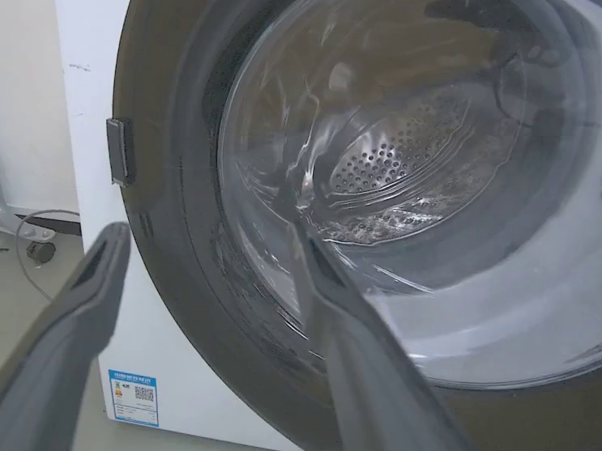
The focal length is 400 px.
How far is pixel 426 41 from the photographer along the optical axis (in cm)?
35.2

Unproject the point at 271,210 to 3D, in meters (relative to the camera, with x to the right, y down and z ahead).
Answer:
(-0.033, -0.016, 0.419)

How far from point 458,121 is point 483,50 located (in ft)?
0.20

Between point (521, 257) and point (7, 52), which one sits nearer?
point (521, 257)

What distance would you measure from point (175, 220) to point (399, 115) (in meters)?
0.23

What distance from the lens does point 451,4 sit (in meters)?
0.33

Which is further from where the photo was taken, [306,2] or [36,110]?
[36,110]

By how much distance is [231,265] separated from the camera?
403mm

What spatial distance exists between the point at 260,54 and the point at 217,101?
54 millimetres

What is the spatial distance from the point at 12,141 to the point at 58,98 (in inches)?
7.54

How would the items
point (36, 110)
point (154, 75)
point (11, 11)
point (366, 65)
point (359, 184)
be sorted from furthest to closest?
point (36, 110), point (11, 11), point (359, 184), point (366, 65), point (154, 75)

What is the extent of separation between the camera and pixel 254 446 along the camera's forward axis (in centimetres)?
57.7

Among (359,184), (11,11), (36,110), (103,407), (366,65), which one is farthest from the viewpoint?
(36,110)

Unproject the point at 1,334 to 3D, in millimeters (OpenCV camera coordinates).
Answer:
(-589, 223, 687)

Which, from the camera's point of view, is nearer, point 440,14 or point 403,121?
point 440,14

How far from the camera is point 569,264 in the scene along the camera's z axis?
440 millimetres

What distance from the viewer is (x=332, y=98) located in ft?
1.24

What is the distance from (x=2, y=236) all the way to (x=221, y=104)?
98.7 centimetres

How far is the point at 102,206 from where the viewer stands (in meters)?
0.38

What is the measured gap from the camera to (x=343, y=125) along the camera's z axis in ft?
1.29

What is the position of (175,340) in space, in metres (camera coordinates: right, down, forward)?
(-0.155, 0.144, 0.476)

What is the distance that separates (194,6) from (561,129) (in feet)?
1.07

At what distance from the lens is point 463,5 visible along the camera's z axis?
12.92 inches
